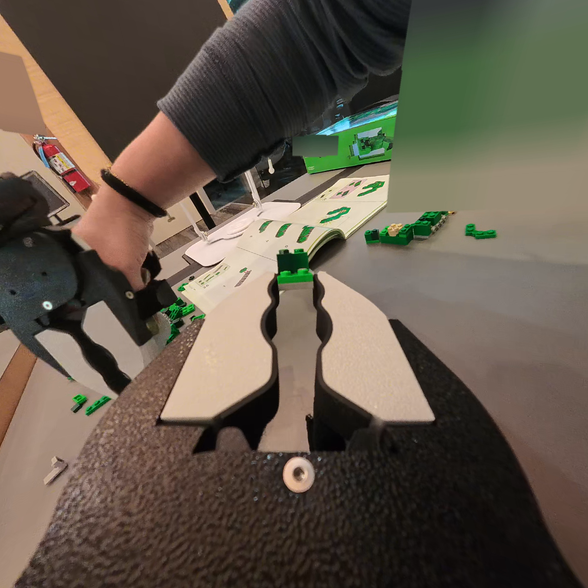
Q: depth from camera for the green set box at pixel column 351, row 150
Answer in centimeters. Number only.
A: 57.0
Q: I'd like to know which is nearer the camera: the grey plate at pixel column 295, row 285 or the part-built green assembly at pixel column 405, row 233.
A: grey plate
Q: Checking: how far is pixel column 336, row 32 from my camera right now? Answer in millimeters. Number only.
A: 185
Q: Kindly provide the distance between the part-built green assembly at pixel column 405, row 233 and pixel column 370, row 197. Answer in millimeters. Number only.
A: 169
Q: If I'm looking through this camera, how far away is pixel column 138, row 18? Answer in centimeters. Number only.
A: 37.8
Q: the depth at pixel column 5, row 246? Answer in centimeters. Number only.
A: 16.5
